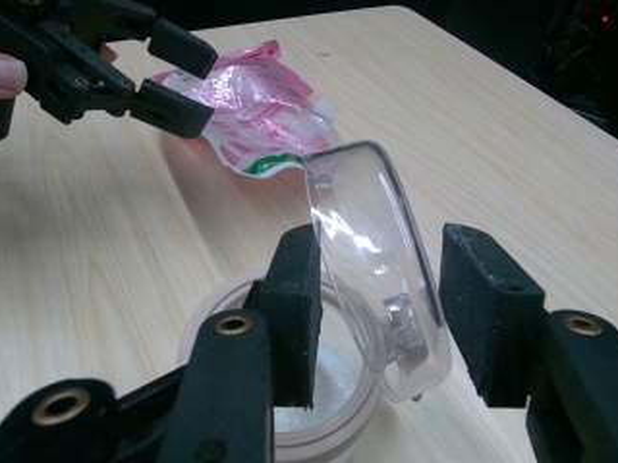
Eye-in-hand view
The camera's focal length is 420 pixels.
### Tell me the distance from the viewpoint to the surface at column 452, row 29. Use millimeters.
~1454 millimeters.

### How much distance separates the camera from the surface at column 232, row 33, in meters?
~0.535 meters.

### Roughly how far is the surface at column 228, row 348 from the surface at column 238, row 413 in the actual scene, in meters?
~0.014 meters.

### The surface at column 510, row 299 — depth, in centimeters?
~7.0 centimeters.

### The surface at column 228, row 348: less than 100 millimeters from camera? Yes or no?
Yes.

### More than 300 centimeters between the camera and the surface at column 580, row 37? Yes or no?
No.

